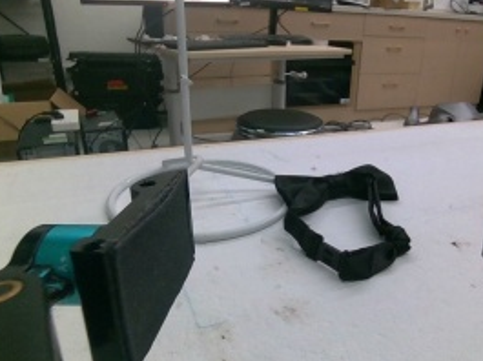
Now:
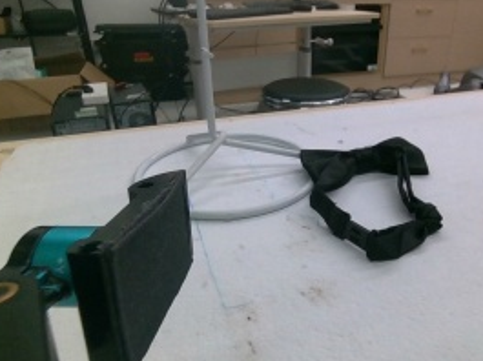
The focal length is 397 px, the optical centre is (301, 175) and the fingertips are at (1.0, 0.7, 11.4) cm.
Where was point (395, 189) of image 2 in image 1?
[366, 213]
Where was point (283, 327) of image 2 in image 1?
[257, 345]
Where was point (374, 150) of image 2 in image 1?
[346, 176]
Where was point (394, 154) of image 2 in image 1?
[365, 180]
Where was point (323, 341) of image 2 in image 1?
[296, 358]
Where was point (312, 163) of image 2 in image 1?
[286, 188]
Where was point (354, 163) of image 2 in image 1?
[327, 188]
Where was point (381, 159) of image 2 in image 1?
[353, 185]
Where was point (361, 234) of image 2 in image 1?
[334, 254]
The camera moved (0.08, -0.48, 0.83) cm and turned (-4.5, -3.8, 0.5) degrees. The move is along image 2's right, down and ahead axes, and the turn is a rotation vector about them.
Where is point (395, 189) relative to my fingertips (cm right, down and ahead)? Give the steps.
Same point in image 1: (366, 213)
Lens distortion: small
With the camera's turn undone = (366, 213) rotated by (4.5, 3.8, -0.5) degrees = (393, 181)
Shift in y = 181 - 189 = -8 px, too small to triangulate
Depth ≈ 28.3 cm
Right of the camera = (x - centre x) · depth / focal length = (395 - 301) · 28.3 / 397 = 6.7 cm
Down from the camera = (y - centre y) · depth / focal length = (189 - 175) · 28.3 / 397 = 1.0 cm
Offset = (right, down, depth) - fingertips = (6.7, 1.0, 28.3) - (1.0, 0.7, 11.4) = (5.7, 0.3, 16.9) cm
Is that point where the fingertips would close? no
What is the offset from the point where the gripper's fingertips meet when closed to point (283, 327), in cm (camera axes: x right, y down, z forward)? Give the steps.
Same point in image 1: (257, 345)
Lens distortion: small
With the camera's turn undone = (257, 345) rotated by (4.5, 3.8, -0.5) degrees = (286, 309)
Shift in y = 309 - 327 = -18 px
Pixels from centre = 309 - 175 = 134 px
Depth = (focal length · move down - pixels from centre · move ahead) / shift = (397 · (-0.48) - 134 · 0.83) / (-18) = (-190.56 - 111.22) / (-18) = -301.78 / (-18) = 16.8 cm
Right of the camera = (x - centre x) · depth / focal length = (283 - 301) · 16.8 / 397 = -0.8 cm
Down from the camera = (y - centre y) · depth / focal length = (327 - 175) · 16.8 / 397 = 6.4 cm
Offset = (right, down, depth) - fingertips = (-0.8, 6.4, 16.8) - (1.0, 0.7, 11.4) = (-1.8, 5.7, 5.4) cm
Is that point where the fingertips would close? no
